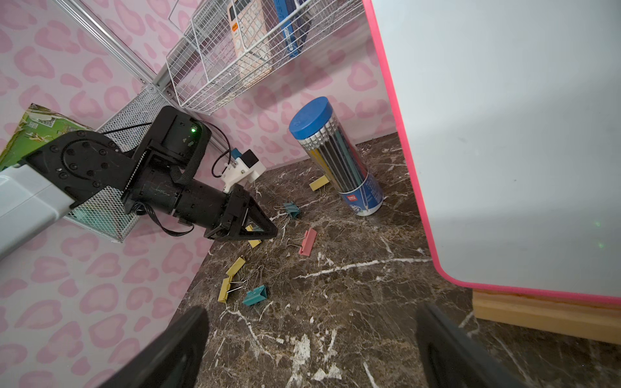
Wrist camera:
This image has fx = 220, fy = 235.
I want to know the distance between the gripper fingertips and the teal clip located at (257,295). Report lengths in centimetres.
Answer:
38.4 cm
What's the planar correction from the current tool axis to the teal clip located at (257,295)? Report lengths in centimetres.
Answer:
left 10.4 cm, then down 27.7 cm
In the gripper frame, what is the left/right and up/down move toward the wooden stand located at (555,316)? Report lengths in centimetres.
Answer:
right 19.1 cm, then down 6.6 cm
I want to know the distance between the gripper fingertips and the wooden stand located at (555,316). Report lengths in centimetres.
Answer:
20.8 cm
